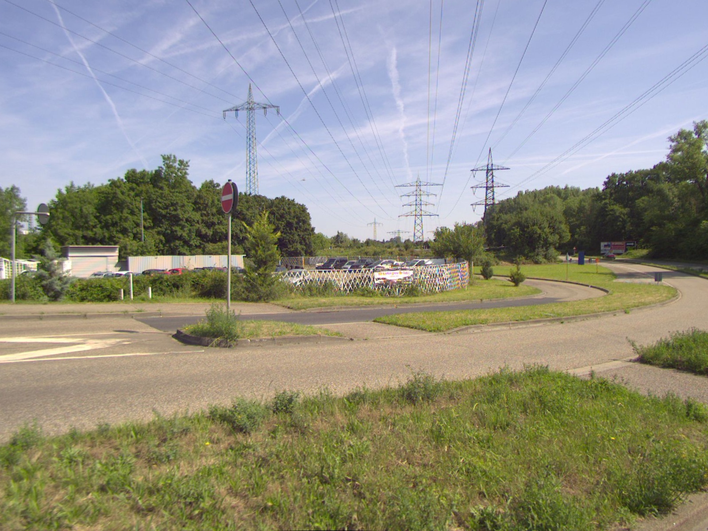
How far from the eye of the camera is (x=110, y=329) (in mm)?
8819

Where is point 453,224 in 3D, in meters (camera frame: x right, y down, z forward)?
(8.15, -3.25, 36.52)

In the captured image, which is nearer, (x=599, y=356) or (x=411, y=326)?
(x=599, y=356)

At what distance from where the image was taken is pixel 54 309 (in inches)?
450

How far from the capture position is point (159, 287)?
19.6 m

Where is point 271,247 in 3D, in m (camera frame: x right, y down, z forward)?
(-3.71, -0.78, 19.38)

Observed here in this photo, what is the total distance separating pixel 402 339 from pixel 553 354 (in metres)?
2.88

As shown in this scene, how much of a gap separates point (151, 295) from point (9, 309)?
5.16 meters

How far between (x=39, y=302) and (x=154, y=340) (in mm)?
7734

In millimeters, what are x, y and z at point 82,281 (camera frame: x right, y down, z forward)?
(-12083, 681, 18755)

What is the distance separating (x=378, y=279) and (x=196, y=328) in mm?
18365

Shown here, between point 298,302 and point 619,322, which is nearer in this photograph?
point 619,322

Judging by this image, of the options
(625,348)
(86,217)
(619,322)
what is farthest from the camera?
(86,217)

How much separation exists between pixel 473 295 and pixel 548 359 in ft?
57.6

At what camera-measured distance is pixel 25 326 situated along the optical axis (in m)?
8.93

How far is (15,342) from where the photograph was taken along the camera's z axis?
694 cm

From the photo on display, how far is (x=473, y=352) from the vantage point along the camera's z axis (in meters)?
8.01

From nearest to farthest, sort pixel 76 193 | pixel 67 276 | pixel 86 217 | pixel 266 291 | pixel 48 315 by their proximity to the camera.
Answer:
pixel 48 315 → pixel 67 276 → pixel 266 291 → pixel 76 193 → pixel 86 217

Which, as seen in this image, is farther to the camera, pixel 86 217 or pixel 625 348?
pixel 86 217

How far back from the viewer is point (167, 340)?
785 centimetres

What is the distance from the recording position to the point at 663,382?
632 centimetres

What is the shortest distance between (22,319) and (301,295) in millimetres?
11726

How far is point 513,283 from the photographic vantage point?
115 ft
